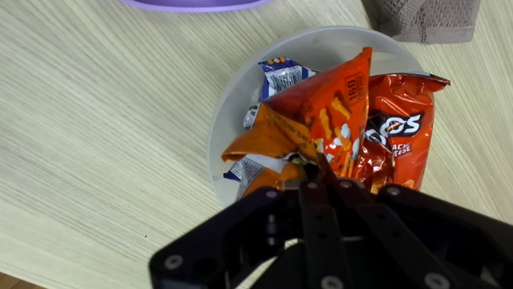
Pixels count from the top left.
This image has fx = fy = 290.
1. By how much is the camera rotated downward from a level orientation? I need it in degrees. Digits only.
60
